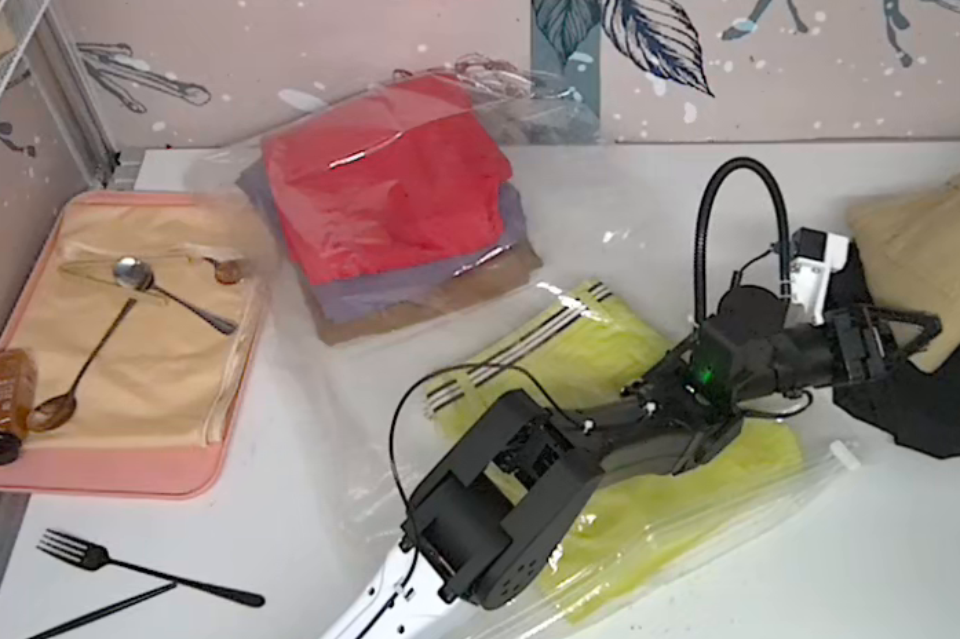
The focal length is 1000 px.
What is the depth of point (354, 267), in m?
0.99
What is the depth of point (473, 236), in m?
1.04
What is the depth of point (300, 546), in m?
0.92
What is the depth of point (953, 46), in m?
1.20
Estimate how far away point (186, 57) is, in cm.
117.9
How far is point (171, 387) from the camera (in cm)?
101.7
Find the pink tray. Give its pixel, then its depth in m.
(126, 367), 1.033 m
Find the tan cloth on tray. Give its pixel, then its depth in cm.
(145, 314), 107.8 cm
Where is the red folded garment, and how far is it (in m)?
(400, 175), 1.076 m
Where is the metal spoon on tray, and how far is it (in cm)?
(142, 280), 109.5 cm
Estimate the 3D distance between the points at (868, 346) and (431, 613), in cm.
44.4
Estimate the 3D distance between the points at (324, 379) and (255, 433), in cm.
8.4
